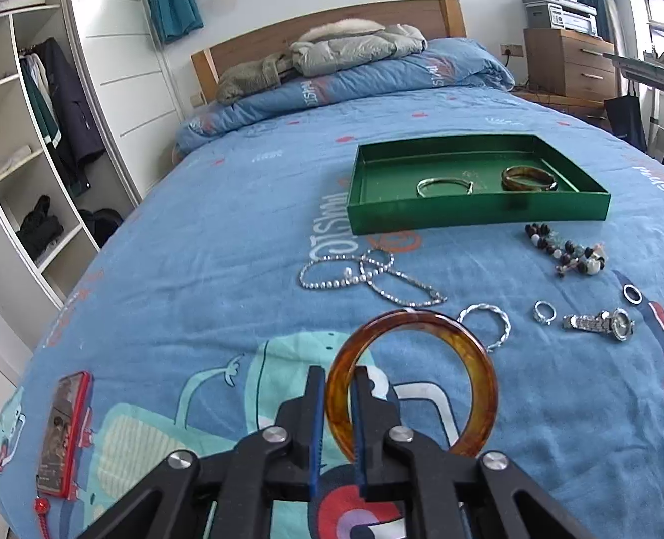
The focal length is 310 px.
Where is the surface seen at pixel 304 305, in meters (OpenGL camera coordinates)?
(-0.023, -0.030, -0.254)

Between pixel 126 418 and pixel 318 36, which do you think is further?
pixel 318 36

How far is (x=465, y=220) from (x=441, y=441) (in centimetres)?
20.8

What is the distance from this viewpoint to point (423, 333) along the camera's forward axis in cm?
20.6

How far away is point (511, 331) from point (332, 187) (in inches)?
12.17

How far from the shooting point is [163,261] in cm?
39.7

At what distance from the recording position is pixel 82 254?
995 mm

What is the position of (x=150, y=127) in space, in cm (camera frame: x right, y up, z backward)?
(-96.8, 78.3, -132.4)

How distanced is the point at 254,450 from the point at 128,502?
35 millimetres

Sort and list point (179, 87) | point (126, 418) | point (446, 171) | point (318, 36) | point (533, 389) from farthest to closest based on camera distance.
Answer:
point (179, 87)
point (318, 36)
point (446, 171)
point (126, 418)
point (533, 389)

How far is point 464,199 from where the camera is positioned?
26.6 centimetres

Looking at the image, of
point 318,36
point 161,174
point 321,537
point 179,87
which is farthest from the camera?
point 179,87

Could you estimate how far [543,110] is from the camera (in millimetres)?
696

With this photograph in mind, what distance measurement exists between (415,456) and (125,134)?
5.303 ft

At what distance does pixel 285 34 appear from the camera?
1324mm

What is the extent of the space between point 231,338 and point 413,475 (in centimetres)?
21.6

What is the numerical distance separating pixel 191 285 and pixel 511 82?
1.543 metres

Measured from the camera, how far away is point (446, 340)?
0.124 metres

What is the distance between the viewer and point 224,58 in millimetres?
1397

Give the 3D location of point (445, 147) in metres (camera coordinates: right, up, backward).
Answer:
(0.176, 0.193, -0.434)

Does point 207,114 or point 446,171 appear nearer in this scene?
point 446,171

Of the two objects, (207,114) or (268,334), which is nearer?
(268,334)

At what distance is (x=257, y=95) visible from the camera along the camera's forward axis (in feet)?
3.758
